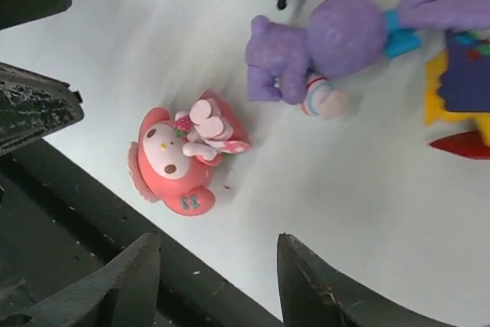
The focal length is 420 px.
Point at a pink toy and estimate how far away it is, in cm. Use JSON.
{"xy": [175, 155], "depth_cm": 19.3}
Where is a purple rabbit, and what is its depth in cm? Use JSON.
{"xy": [349, 33], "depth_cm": 15.4}
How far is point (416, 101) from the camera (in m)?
0.180
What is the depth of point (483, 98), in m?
0.137
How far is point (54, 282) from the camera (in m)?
0.282
